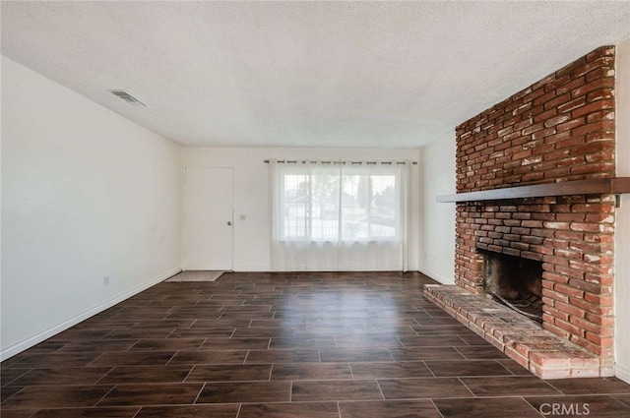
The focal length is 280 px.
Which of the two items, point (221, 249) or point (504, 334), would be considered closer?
point (504, 334)

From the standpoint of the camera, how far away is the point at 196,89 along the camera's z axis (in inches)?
106

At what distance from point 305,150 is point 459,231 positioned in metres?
2.90

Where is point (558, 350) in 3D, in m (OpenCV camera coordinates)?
(1.78, 1.03, 2.08)

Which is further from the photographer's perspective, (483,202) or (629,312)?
(483,202)

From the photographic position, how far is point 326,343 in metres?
2.50

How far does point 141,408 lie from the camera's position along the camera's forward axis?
1.70 metres

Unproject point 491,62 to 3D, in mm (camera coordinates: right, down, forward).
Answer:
(1366, -1134, 2201)

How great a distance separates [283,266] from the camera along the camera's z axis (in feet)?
17.2

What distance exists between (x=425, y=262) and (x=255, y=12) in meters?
4.68

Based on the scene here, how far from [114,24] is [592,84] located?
3277 millimetres

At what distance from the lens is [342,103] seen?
9.95ft

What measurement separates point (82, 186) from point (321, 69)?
2685 mm

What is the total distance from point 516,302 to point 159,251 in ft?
16.0

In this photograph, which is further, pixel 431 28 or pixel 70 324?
pixel 70 324

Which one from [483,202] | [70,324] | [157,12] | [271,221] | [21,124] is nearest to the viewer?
[157,12]

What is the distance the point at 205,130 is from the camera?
413cm

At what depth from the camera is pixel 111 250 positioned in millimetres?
3375

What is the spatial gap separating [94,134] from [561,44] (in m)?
4.29

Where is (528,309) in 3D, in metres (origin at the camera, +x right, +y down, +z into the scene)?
(2.17, 1.02, 2.90)

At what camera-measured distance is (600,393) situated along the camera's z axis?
1.82m

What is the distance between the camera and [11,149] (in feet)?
7.34

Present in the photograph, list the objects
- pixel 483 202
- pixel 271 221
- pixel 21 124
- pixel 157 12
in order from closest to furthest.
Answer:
pixel 157 12 → pixel 21 124 → pixel 483 202 → pixel 271 221
